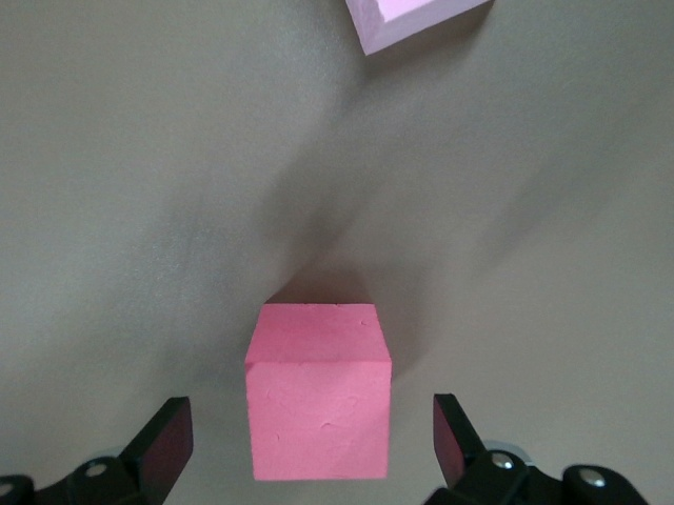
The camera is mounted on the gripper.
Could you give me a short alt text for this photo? A bright pink block sits on a plain grey surface near two black gripper fingers, with part of a paler block at the top edge.
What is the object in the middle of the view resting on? A plain greyish surface
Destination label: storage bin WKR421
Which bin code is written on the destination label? The bin code on the label is WKR421.
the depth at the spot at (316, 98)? about 186 mm
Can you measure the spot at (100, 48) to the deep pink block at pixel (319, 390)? about 174 mm
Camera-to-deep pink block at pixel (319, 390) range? about 154 mm
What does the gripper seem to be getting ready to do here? Pick up a block
